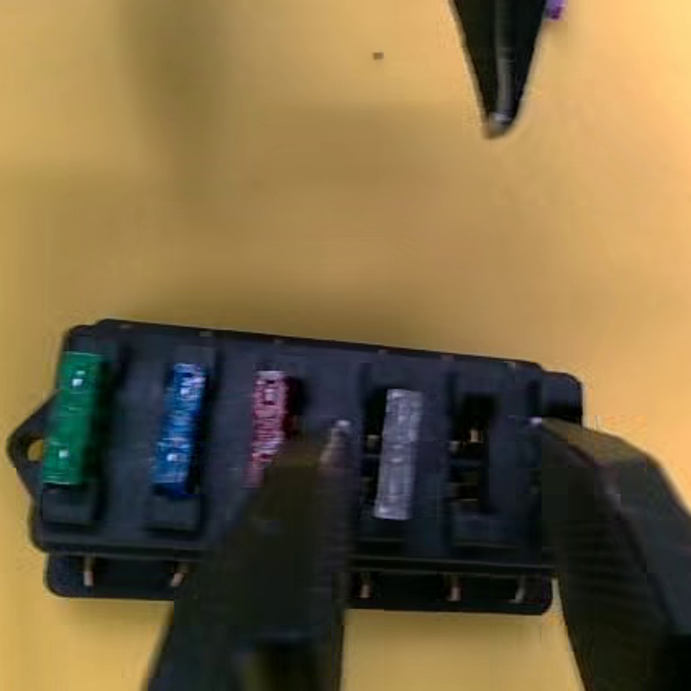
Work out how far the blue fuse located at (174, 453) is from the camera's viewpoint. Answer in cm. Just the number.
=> 10.2
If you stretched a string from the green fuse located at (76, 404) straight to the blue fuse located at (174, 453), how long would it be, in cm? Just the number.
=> 1.8
